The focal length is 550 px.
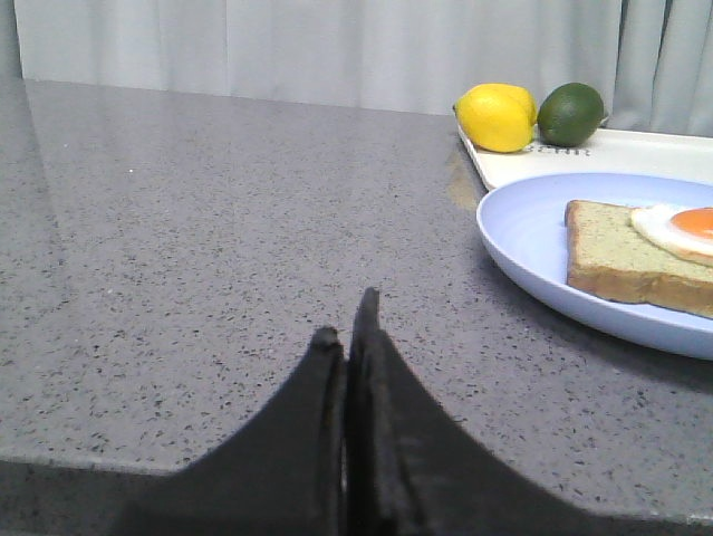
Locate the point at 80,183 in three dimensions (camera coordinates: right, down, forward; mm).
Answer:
(-213, -65, 423)

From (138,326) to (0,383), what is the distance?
0.192 ft

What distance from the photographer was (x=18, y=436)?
199mm

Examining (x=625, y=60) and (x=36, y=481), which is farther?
(x=625, y=60)

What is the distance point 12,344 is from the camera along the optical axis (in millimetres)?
244

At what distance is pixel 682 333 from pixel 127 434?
22.9 centimetres

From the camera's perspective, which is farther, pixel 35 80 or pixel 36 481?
pixel 35 80

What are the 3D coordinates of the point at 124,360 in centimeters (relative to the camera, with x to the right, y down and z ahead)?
(-10.0, 4.0, 24.0)

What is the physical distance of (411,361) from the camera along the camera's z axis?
0.252 metres

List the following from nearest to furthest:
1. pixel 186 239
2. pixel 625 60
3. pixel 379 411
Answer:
pixel 379 411, pixel 186 239, pixel 625 60

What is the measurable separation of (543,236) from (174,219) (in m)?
0.255

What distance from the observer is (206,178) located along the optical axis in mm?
456

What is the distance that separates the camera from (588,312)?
0.264m

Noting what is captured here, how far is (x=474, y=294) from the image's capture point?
0.311 meters

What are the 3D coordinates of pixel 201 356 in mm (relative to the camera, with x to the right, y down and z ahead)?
(-69, 39, 245)

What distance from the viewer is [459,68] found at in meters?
0.731

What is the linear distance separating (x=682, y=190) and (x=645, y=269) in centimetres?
15.3

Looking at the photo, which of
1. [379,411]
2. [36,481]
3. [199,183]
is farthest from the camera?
[199,183]

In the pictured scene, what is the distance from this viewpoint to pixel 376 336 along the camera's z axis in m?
0.106

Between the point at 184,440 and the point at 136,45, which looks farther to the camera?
the point at 136,45

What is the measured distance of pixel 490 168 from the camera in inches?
21.00

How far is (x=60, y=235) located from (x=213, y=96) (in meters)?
0.465

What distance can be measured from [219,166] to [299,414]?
0.437 meters
